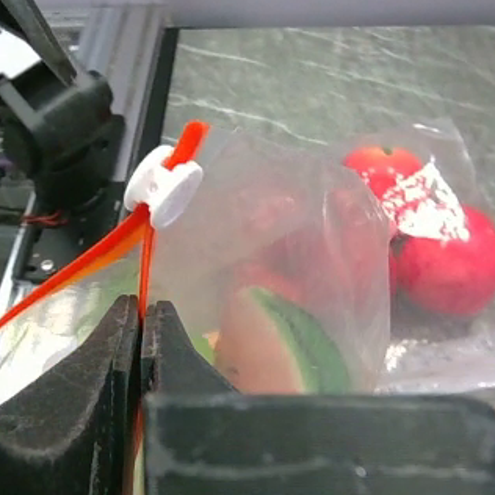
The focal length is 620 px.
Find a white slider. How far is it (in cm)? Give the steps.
Pixel: (166, 190)
Opposite edges: (136, 167), (187, 204)
Size in pixels = sqrt((187 - 136)^2 + (204 - 167)^2) = 63 px
True size: about 1.3 cm
Distance from the camera = focal length * true size / size in pixels = 620 * 1.3 / 63 = 12.8 cm
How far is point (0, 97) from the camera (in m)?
0.458
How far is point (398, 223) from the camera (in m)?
0.440
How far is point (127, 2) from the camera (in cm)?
74.4
